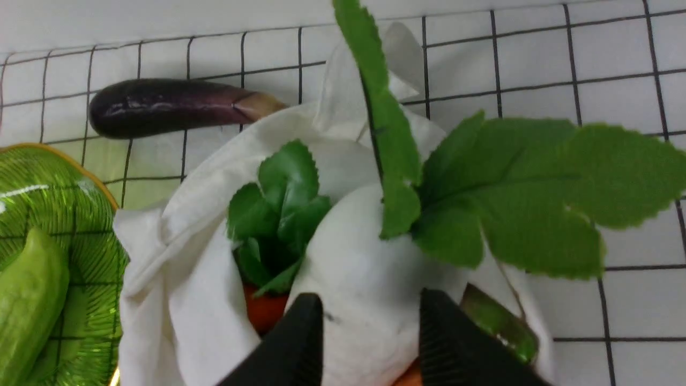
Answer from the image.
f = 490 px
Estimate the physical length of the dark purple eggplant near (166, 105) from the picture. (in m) 0.136 m.
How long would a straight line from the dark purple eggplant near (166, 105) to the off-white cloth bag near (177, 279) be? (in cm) 17.7 cm.
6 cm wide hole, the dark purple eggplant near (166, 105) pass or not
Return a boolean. True
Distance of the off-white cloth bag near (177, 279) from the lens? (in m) 0.220 m.
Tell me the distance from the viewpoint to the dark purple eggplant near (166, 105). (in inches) 13.9 in.
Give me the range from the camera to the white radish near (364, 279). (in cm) 13.6 cm.
